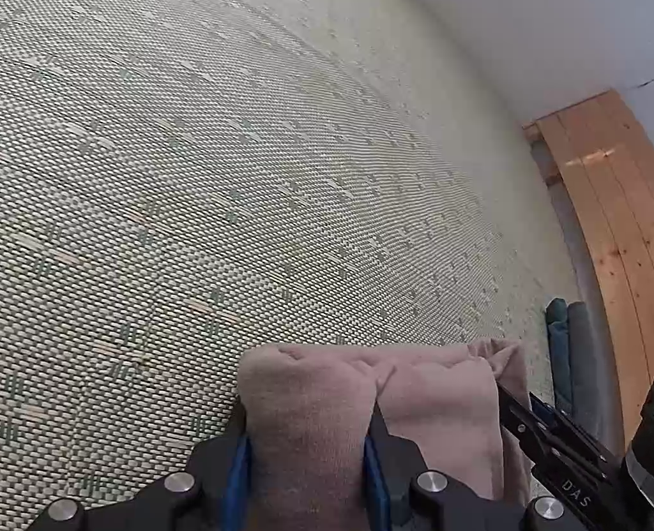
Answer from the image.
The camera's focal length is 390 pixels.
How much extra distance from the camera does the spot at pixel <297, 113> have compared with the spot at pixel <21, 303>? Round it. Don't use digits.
Thirteen centimetres.

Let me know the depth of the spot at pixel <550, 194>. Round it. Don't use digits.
One hundred twenty-one centimetres.

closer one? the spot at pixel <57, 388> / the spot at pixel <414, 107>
The spot at pixel <57, 388>.

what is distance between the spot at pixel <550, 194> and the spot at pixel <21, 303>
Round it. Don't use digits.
One hundred forty-five centimetres.

